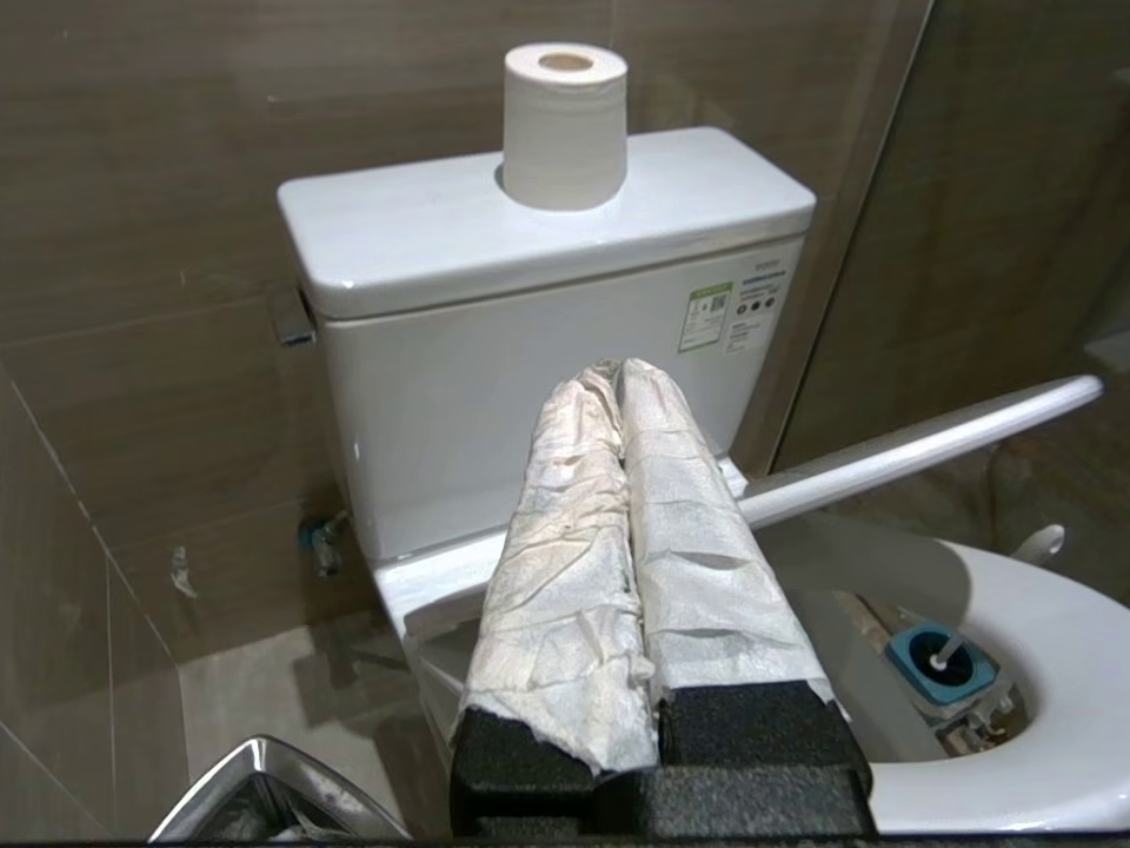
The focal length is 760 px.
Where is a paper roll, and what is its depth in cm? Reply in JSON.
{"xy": [565, 123], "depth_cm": 54.4}
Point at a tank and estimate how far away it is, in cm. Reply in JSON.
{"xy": [491, 377], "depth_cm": 60.7}
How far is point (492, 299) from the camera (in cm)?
55.5
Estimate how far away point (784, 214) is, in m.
0.626
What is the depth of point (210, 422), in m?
0.837
